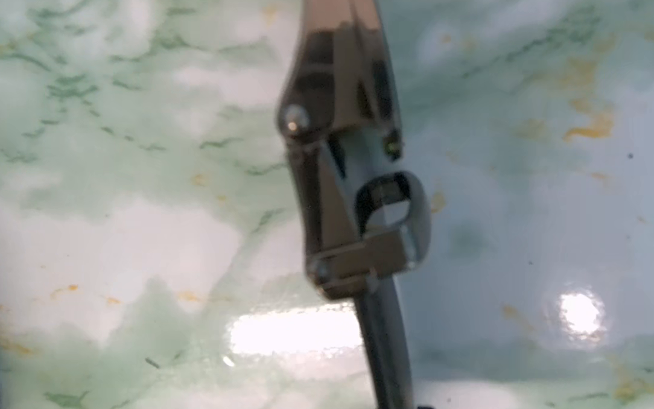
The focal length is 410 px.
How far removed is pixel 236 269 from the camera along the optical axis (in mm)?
114

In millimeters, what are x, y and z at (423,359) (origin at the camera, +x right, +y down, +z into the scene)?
(27, 39, 105)

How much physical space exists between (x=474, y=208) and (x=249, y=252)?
0.194 feet

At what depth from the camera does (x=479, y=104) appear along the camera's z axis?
8.5 cm

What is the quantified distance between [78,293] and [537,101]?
134 millimetres

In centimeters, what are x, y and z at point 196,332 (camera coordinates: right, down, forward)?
(-3.6, 3.4, 12.3)

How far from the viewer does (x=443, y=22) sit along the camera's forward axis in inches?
3.29

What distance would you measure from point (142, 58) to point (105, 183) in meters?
0.033

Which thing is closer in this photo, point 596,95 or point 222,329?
point 596,95

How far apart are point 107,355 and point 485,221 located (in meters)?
0.117

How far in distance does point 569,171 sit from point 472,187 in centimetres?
2.1

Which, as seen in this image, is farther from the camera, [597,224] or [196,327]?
[196,327]

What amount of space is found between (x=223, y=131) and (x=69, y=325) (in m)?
0.078

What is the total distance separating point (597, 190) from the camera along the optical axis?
8.2 centimetres

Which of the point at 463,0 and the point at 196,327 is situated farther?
the point at 196,327

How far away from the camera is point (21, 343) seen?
0.465 feet

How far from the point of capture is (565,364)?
9.5 centimetres

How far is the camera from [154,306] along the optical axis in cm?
12.5

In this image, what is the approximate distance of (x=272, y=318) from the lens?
0.377ft

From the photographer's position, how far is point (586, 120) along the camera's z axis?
0.080 m

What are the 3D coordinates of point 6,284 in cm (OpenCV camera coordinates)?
(-9.2, 2.2, 13.7)
